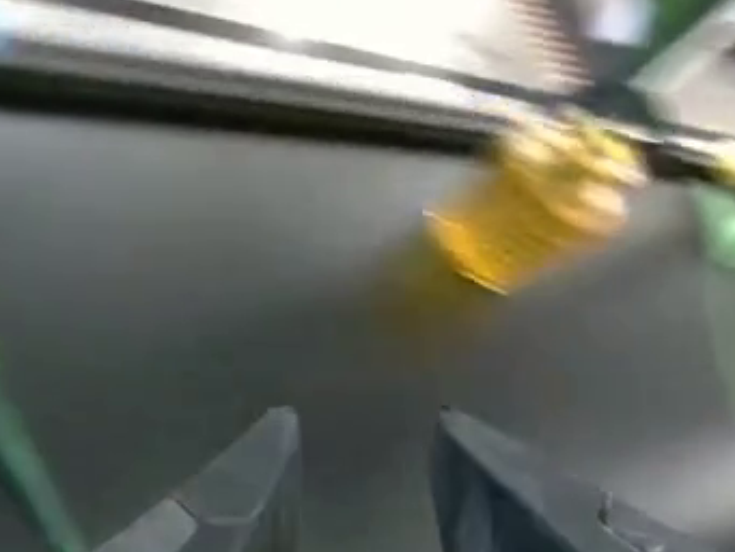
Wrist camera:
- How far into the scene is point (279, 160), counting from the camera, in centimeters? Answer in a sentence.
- The depth of point (279, 160) is 38.4 centimeters.
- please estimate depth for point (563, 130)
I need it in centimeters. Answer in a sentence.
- Along the camera's viewing axis, point (563, 130) is 37.9 centimeters out.
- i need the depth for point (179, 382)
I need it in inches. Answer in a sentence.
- The camera is separated from point (179, 382) by 11.1 inches.
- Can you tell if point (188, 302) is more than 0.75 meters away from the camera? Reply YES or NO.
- NO
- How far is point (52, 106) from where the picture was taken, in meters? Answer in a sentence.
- Point (52, 106) lies at roughly 0.321 meters from the camera.
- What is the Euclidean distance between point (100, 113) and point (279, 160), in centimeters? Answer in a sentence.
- Between point (100, 113) and point (279, 160), the distance is 9.7 centimeters.
